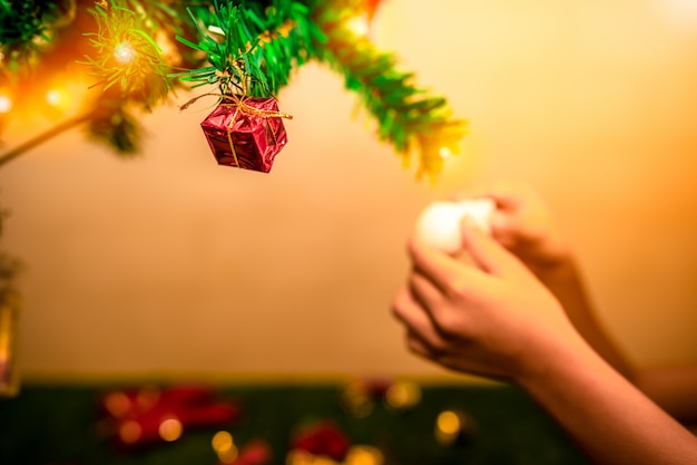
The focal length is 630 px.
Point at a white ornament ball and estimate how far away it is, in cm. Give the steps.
Position in the image: (450, 222)
Edges: (416, 235), (494, 206)
Size in the image = sqrt((494 - 416)**2 + (235 - 206)**2) = 83 px
Actual size ~ 4.9 cm
Depth = focal length * actual size / size in the image = 630 * 4.9 / 83 = 37.2 cm
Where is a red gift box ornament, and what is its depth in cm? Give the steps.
Position in the image: (246, 132)
Edges: (202, 127), (286, 136)
Size in the image = sqrt((286 - 202)**2 + (136 - 127)**2) = 84 px
Actual size ~ 3.1 cm
Depth = focal length * actual size / size in the image = 630 * 3.1 / 84 = 23.2 cm
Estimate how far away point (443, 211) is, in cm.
36.9
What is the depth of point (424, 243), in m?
0.37
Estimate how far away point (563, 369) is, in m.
0.30
